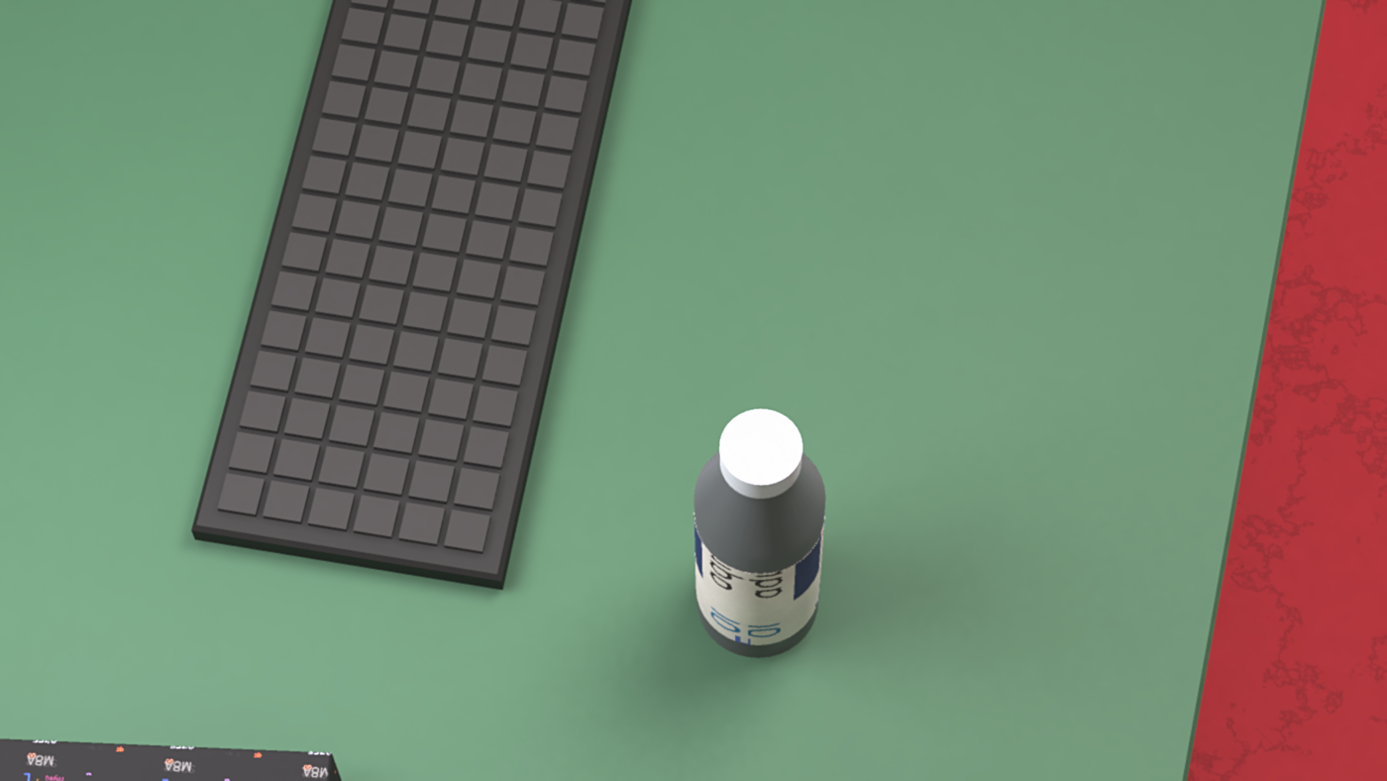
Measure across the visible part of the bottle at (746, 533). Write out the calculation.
Actual size ≈ 4.8 cm
Edge pixels: (694, 533), (822, 533)
Apparent size = 822 − 694 = 128 px
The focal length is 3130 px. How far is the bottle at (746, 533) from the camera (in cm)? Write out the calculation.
Depth = focal length × actual size / apparent size = 3130 × 4.8 / 128 = 117.4 cm
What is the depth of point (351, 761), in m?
1.25
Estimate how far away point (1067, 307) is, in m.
1.34
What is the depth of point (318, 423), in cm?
129.9
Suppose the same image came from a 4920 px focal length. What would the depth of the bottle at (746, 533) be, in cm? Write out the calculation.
Depth = focal length × actual size / apparent size = 4920 × 4.8 / 128 = 184.5 cm
